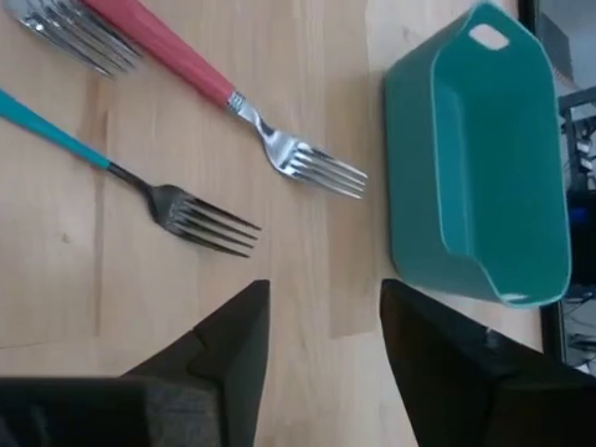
1. If some code reports x(the teal fork seen at (49, 130)) > x(the red fork seen at (174, 58)) for this photo, which way across the image, right or left, does its x-axis run?
left
2. To get the teal fork seen at (49, 130) out of the picture by the shortest sideways route, do I slide it right or left?
left
3. If the red fork seen at (174, 58) were slid left in the camera's view with the gripper held still, would the two get closer?
no
4. Scanning this photo from bottom to top, which of the teal fork seen at (49, 130) or the red fork seen at (174, 58) do you reach last?
the red fork
5. If y increases upward from the bottom of the image, is the y of the teal fork seen at (49, 130) minus the y of the red fork seen at (174, 58) positive or negative?
negative
